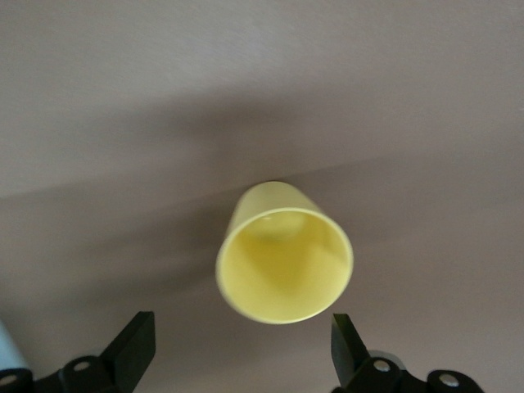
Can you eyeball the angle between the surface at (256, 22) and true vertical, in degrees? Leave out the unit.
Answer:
90
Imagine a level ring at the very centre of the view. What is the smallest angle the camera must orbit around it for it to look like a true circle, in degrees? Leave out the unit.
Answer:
20
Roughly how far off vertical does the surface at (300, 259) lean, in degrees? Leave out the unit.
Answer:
6
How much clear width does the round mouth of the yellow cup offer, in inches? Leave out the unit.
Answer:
2.8
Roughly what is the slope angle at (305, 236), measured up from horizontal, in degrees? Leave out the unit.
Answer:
78
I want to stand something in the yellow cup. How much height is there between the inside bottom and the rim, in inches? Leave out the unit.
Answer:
3.1
